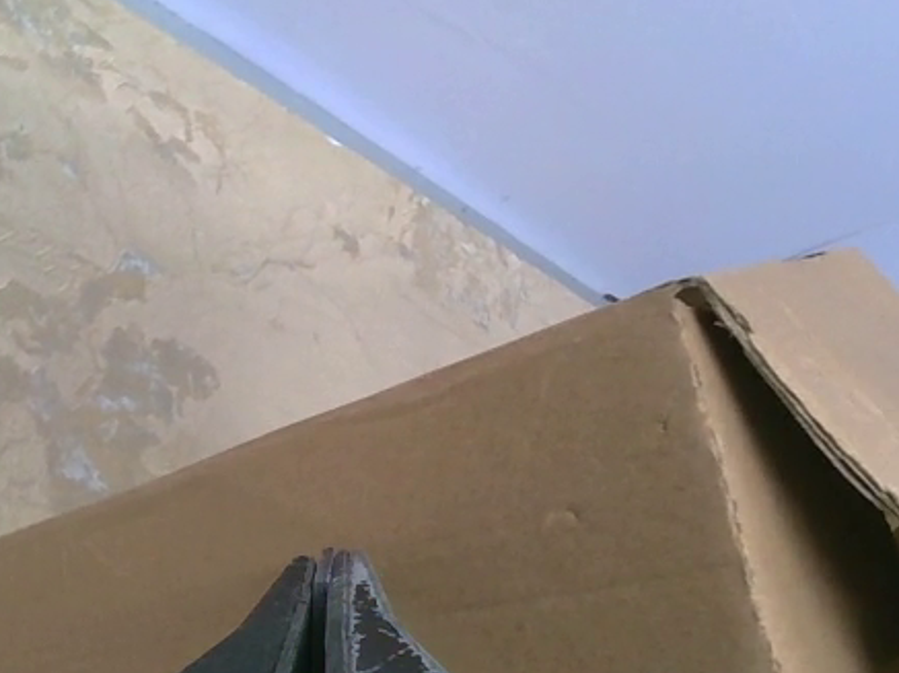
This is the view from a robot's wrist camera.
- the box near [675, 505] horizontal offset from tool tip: Right: 0.048 m.
